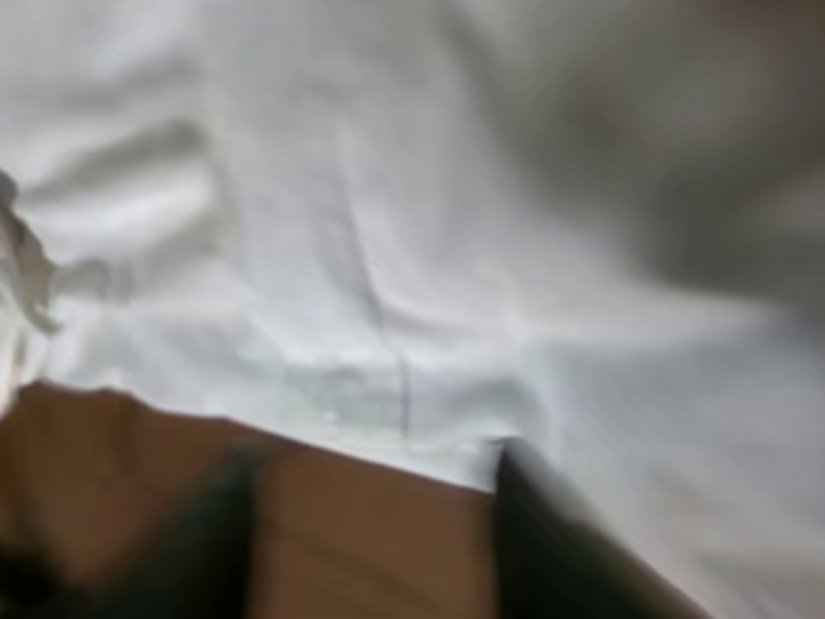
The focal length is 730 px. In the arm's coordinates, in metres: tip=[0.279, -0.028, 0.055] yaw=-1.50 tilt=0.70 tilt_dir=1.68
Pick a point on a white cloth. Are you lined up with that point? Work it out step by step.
White cloth: at (384, 155)
Going straight down, the gripper lands at: (584, 304)
Error right in the image ~ -0.047 m
Error up in the image ~ 0.019 m
Image right, in the arm's axes = (cos(yaw), sin(yaw)) = (cos(-1.50), sin(-1.50)) = (0.071, -0.997)
Image up, in the arm's axes = (-sin(yaw), cos(yaw)) = (0.997, 0.071)
Move = error right * image right + error up * image up = -0.047 * (0.071, -0.997) + 0.019 * (0.997, 0.071) = (0.016, 0.048) m
Goal = tip + move = (0.279, -0.028) + (0.016, 0.048) = (0.295, 0.020) m
Distance to move = sqrt(0.016**2 + 0.048**2) = 0.051 m
Lined up (within 0.02 m)? 0.051 >= 0.02, so no
